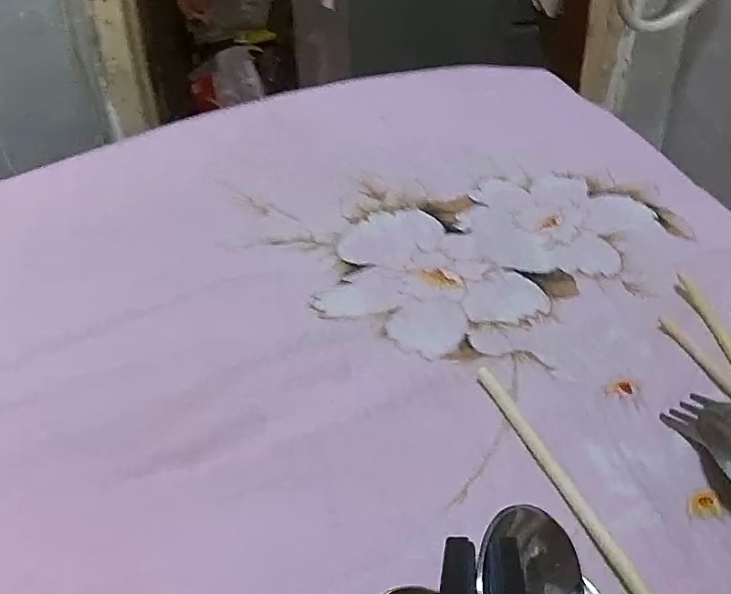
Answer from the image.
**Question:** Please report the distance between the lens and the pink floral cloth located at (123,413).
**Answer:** approx. 19.5 cm

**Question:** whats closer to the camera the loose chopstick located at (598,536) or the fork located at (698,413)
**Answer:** the loose chopstick

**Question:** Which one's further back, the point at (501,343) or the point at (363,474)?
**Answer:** the point at (501,343)

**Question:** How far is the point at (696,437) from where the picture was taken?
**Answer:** approx. 15.2 cm

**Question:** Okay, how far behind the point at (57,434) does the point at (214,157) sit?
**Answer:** approx. 14.9 cm

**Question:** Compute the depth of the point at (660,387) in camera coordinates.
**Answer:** approx. 17.3 cm

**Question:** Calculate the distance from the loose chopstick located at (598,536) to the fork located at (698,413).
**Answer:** approx. 6.1 cm

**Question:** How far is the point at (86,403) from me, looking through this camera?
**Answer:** approx. 20.1 cm

